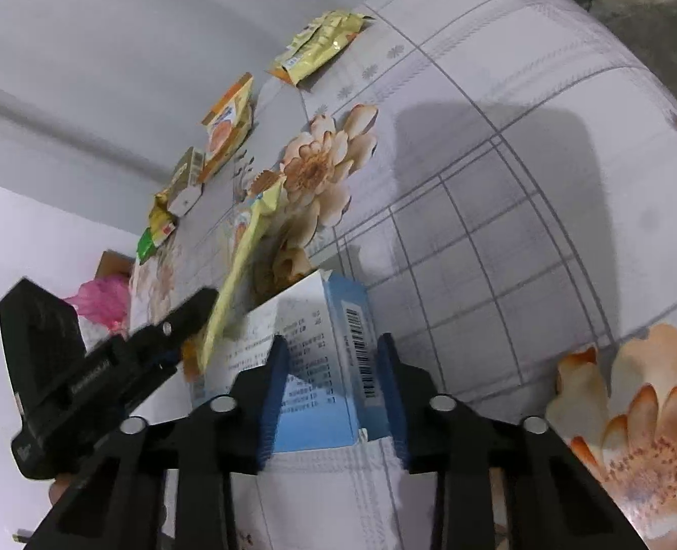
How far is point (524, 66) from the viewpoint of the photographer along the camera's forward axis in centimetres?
7.7

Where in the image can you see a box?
(323, 357)

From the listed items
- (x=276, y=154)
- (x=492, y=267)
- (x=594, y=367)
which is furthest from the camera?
(x=276, y=154)

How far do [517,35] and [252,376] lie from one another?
0.526ft

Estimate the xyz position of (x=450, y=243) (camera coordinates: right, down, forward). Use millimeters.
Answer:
(33, -9, 88)

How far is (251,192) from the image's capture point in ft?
0.590

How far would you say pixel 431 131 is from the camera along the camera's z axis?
0.330ft

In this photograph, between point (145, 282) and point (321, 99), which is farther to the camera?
point (145, 282)

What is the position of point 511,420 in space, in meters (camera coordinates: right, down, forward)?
(0.044, 0.037, 0.064)

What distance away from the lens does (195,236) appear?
0.232m

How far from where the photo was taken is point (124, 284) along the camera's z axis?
41.26 inches

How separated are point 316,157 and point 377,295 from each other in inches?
3.15

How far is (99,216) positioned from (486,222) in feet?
4.087

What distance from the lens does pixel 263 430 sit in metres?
0.073

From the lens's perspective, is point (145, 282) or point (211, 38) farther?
point (211, 38)

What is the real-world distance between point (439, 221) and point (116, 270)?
1340 mm

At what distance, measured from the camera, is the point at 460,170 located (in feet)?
0.297

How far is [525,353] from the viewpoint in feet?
0.218
